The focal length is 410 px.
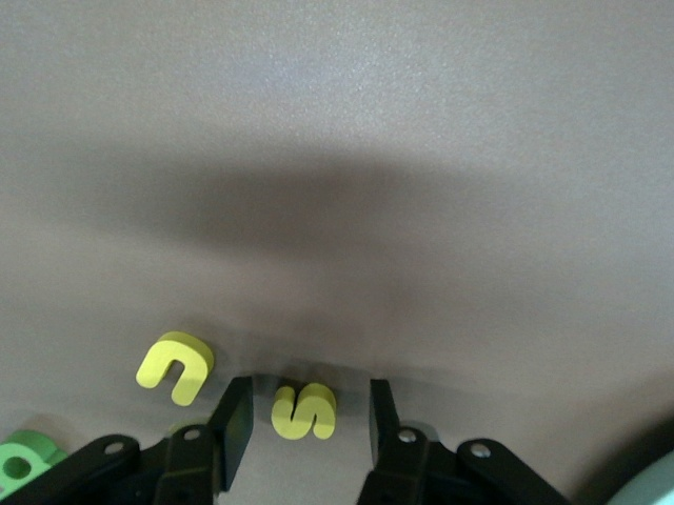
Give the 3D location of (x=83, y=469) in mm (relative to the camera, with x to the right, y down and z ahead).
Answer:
(-61, 52, 97)

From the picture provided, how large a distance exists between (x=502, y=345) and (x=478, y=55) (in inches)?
4.06

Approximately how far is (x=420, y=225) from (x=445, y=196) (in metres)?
0.01

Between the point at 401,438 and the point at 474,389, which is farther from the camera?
the point at 474,389

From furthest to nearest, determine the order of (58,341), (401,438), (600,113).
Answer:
(58,341), (600,113), (401,438)

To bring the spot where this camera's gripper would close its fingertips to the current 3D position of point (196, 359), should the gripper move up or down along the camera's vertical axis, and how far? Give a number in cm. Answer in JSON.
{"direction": "up", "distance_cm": 2.1}

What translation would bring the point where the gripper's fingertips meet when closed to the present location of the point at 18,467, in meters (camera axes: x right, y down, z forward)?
(-0.121, 0.028, 0.002)

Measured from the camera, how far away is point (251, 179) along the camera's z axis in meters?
0.14

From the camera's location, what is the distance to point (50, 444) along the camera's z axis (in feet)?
0.54

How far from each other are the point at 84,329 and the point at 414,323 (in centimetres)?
12.4

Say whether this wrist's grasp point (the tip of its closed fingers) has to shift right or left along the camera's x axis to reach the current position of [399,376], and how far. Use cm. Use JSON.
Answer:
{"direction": "right", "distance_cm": 3.4}

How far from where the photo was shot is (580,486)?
0.563 feet

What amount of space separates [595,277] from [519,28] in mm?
90

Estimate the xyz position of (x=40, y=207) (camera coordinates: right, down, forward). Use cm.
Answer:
(-10.4, -1.6, 14.0)

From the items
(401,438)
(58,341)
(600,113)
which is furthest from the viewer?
(58,341)

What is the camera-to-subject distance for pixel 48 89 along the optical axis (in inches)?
5.13

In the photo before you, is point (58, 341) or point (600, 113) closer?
point (600, 113)

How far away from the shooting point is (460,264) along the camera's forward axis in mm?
146

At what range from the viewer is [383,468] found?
96 millimetres

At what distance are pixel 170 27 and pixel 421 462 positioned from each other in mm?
146

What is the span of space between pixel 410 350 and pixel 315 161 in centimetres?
7.9

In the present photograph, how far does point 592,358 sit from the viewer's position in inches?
6.15

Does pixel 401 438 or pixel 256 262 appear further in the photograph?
pixel 256 262

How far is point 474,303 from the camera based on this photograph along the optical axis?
0.15 meters

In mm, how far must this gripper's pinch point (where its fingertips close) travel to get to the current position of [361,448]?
29

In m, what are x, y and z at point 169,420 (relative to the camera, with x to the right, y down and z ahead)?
(-0.069, 0.067, 0.164)

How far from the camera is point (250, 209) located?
141 mm
